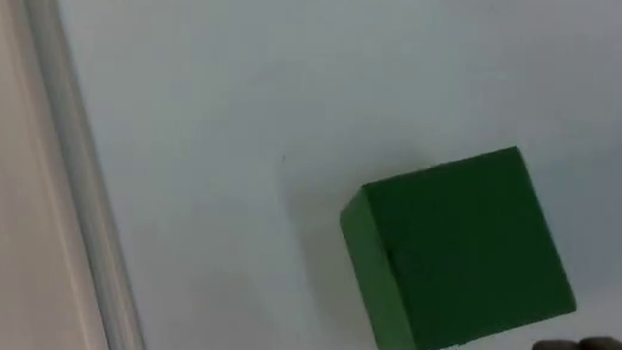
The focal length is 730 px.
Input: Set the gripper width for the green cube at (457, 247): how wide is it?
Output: The green cube at (457, 247): about 6.5 centimetres.
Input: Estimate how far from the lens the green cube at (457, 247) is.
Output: I'd estimate 21.0 centimetres.
